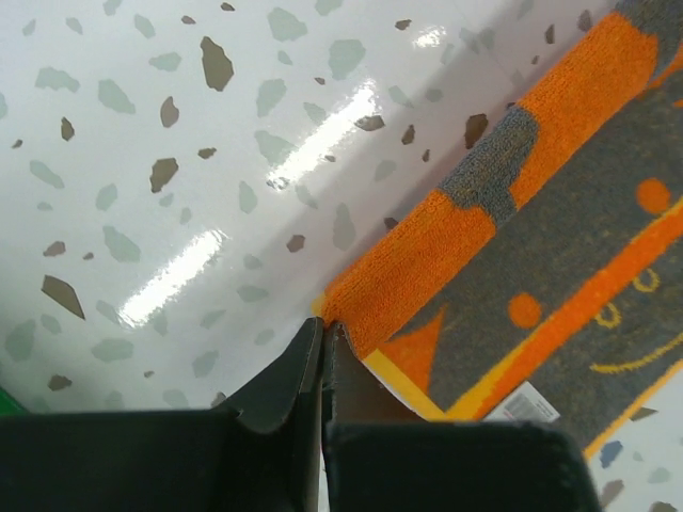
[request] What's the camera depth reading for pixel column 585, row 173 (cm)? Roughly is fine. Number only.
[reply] 22
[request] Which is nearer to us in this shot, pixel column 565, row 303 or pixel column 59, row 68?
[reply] pixel column 59, row 68
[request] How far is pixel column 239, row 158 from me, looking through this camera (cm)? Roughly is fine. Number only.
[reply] 21
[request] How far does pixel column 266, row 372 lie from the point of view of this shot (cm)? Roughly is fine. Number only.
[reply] 10
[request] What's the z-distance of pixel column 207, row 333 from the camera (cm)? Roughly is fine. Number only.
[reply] 22
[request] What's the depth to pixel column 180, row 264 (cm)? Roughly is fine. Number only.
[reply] 21
